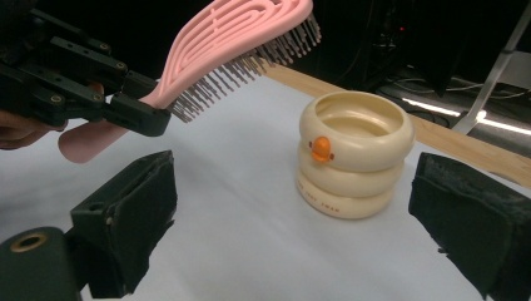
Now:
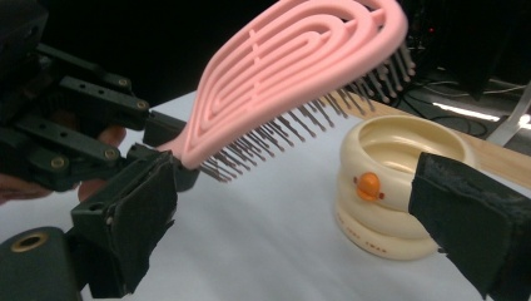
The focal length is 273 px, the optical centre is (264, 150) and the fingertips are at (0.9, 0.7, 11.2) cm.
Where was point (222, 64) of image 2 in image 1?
[189, 33]
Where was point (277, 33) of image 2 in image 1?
[230, 11]
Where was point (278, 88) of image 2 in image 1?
[229, 43]
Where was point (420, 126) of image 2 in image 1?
[370, 100]
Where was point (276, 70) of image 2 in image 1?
[229, 34]
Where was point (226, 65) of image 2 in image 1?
[192, 34]
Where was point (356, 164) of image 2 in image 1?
[311, 131]
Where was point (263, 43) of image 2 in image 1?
[220, 18]
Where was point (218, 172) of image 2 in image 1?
[184, 114]
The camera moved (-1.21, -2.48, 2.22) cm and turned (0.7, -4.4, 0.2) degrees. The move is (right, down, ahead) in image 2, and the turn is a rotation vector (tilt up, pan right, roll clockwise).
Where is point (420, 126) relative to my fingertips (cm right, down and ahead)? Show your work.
Same point in image 1: (370, 100)
Lens distortion: small
Without the rotation = (370, 100) rotated by (-0.7, 4.4, -0.2) degrees = (394, 101)
Parallax in x = 394 - 420 = -26 px
Pixels from centre = 394 - 264 = 130 px
Depth = (focal length * move right - pixels from centre * move ahead) / parallax = (273 * (-1.21) - 130 * 2.22) / (-26) = (-330.33 - 288.6) / (-26) = -618.93 / (-26) = 23.8 cm
Right of the camera = (x - centre x) * depth / focal length = (420 - 264) * 23.8 / 273 = 13.6 cm
Down from the camera = (y - centre y) * depth / focal length = (126 - 150) * 23.8 / 273 = -2.1 cm
Offset = (right, down, depth) - fingertips = (13.6, -2.1, 23.8) - (0.9, 0.7, 11.2) = (12.7, -2.8, 12.6) cm
Would the fingertips close on that exact spot? no
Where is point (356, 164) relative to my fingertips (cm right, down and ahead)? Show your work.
Same point in image 1: (311, 131)
Lens distortion: small
Without the rotation = (311, 131) rotated by (-0.7, 4.4, -0.2) degrees = (333, 134)
Parallax in y = 134 - 164 = -30 px
Pixels from centre = 134 - 150 = -16 px
Depth = (focal length * move down - pixels from centre * move ahead) / parallax = (273 * (-2.48) - (-16) * 2.22) / (-30) = (-677.04 - (-35.52)) / (-30) = -641.52 / (-30) = 21.4 cm
Right of the camera = (x - centre x) * depth / focal length = (356 - 264) * 21.4 / 273 = 7.2 cm
Down from the camera = (y - centre y) * depth / focal length = (164 - 150) * 21.4 / 273 = 1.1 cm
Offset = (right, down, depth) - fingertips = (7.2, 1.1, 21.4) - (0.9, 0.7, 11.2) = (6.3, 0.4, 10.2) cm
Would the fingertips close on that exact spot? no
